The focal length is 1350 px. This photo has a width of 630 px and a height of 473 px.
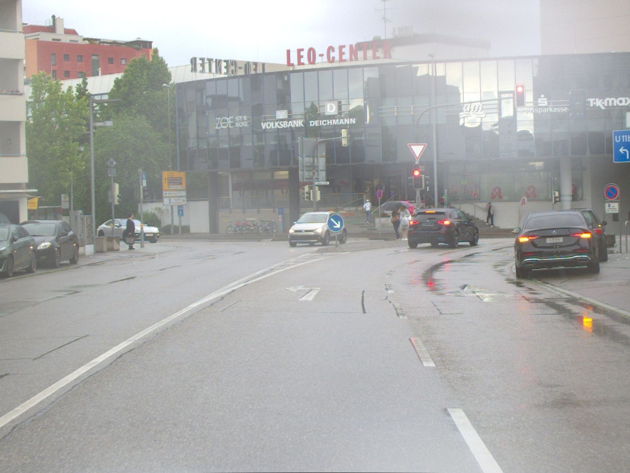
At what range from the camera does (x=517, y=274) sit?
27011mm

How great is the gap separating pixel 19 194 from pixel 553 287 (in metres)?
37.5

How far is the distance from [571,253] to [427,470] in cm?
2143

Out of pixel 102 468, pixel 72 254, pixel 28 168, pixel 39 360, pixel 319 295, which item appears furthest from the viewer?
pixel 28 168

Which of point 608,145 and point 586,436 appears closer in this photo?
point 586,436

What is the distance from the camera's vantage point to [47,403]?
416 inches

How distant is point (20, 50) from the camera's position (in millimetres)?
60032

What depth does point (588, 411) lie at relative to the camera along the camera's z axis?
10366 millimetres

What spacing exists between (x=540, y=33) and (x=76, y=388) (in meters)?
17.4

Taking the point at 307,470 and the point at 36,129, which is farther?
the point at 36,129

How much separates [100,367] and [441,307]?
388 inches

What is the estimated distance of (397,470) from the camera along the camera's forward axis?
7.90m

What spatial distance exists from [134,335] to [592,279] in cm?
1376

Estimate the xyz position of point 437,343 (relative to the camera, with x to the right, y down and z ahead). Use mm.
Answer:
(1434, 1248, 15822)

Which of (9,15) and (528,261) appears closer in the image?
(528,261)

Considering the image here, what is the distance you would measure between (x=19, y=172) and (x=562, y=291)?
129 ft

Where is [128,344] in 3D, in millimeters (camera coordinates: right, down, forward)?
(-2096, 1205, 15188)

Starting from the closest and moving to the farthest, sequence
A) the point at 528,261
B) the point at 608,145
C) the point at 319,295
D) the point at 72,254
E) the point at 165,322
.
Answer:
the point at 165,322 < the point at 319,295 < the point at 608,145 < the point at 528,261 < the point at 72,254

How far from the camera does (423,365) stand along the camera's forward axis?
43.6ft

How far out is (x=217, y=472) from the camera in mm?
7809

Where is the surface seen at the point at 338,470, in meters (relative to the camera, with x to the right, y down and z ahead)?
(0.13, 1.37, 7.94)

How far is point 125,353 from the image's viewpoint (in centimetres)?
1418

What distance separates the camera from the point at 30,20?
6093 centimetres
